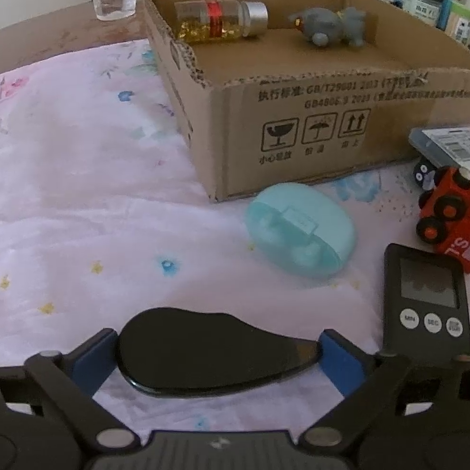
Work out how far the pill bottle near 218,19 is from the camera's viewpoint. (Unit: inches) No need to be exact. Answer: About 11in
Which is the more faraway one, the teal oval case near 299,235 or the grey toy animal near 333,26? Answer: The grey toy animal
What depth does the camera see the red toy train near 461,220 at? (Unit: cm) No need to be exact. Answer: About 15cm
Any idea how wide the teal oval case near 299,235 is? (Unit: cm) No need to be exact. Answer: About 6cm
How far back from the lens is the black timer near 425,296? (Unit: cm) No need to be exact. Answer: About 16cm
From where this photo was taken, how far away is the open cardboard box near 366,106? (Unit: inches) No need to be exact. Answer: About 7in
